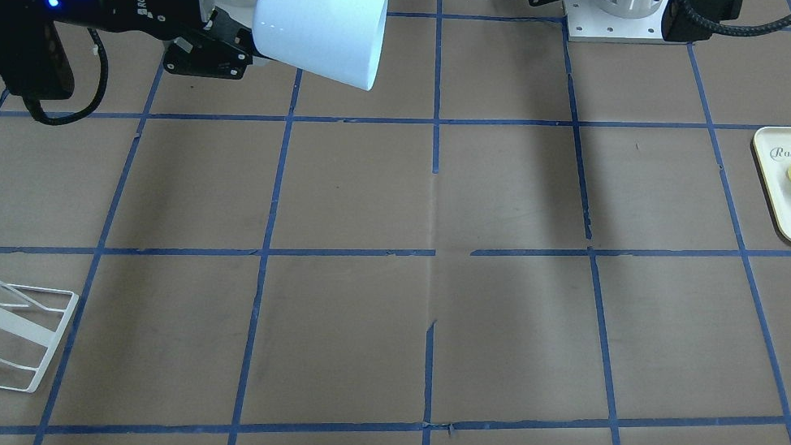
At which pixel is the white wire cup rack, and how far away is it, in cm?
(6, 339), 75.3 cm
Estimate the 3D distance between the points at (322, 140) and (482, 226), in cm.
30.5
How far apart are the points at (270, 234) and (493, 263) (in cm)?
33.9
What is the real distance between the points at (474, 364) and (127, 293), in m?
0.499
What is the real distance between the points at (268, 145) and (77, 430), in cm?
45.8
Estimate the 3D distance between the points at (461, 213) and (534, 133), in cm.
19.7
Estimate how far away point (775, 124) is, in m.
0.988
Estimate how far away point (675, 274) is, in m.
0.856
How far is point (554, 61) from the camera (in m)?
1.046
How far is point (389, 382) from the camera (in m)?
0.759
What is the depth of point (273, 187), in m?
0.898
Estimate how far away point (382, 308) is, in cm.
80.6
